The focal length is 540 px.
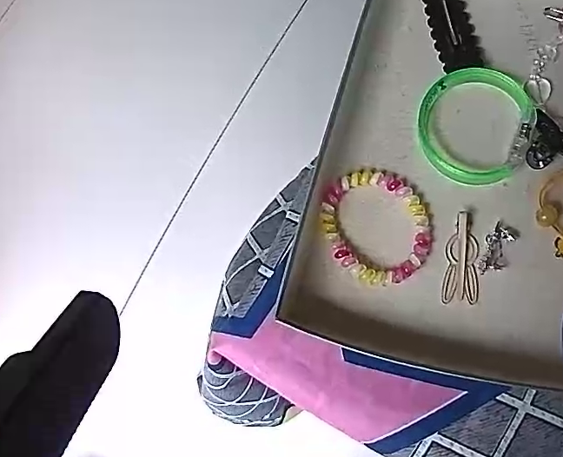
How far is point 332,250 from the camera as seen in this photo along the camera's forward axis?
330mm

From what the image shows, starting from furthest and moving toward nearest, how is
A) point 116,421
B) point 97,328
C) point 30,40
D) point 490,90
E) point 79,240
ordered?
point 30,40 > point 79,240 > point 116,421 > point 490,90 > point 97,328

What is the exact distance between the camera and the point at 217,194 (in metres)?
0.979

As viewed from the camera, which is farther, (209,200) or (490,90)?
(209,200)

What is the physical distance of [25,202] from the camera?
1.060 metres

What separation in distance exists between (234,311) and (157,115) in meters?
0.771

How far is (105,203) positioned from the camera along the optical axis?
1.021m

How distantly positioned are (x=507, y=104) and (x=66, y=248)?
3.012 feet

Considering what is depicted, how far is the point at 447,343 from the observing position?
1.000 feet

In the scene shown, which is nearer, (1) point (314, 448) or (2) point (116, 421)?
(1) point (314, 448)

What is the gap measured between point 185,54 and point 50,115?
33.6cm

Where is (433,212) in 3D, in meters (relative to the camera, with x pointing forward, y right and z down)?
(0.321, 0.093, -0.009)

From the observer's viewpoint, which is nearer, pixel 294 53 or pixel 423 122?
pixel 423 122

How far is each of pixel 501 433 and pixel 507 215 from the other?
0.136 m

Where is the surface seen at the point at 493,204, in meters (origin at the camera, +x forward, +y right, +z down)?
(0.313, 0.130, -0.012)

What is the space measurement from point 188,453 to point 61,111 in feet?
2.431

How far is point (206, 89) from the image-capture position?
102.2 centimetres

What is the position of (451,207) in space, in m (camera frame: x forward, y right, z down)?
(0.319, 0.104, -0.012)

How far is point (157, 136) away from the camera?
1.023m

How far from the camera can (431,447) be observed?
296 mm

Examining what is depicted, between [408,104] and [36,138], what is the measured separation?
0.980m

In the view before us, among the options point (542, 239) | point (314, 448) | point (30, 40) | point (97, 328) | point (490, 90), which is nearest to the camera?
point (97, 328)

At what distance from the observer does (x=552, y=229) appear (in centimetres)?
30.2
